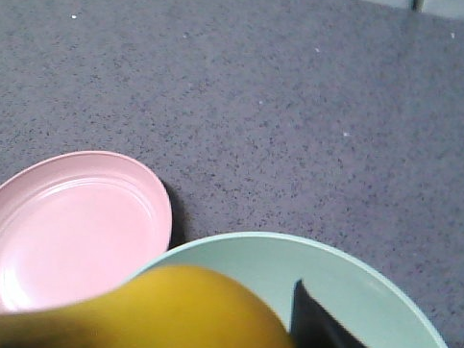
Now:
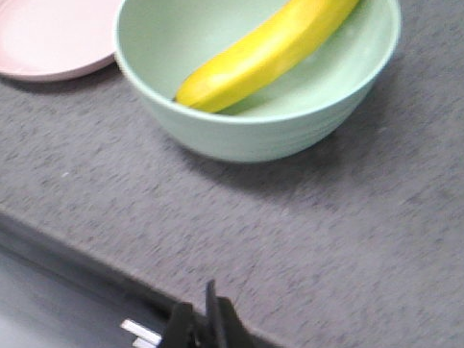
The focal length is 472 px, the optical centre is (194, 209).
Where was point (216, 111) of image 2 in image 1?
out of view
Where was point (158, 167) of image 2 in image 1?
out of view
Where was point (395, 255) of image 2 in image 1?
out of view
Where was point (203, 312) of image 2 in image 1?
on the gripper
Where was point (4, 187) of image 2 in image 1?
out of view
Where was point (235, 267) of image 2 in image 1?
out of view
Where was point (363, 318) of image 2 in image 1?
out of view
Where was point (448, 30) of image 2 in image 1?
out of view
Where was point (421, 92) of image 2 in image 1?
out of view
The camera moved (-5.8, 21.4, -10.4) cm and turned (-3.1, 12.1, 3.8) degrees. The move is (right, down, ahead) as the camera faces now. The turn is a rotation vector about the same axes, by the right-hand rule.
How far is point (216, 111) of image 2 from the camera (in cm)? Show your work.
In image 1: out of view, so can't triangulate
Depth ≈ 38.9 cm
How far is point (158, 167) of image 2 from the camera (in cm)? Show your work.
In image 1: out of view, so can't triangulate
Depth ≈ 38.8 cm
